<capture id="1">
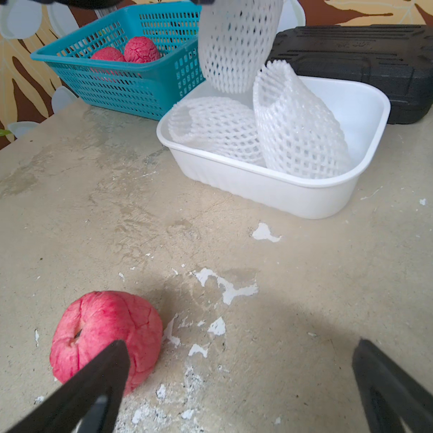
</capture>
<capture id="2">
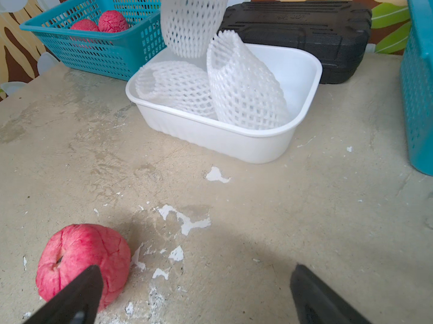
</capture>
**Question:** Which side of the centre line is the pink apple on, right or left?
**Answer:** left

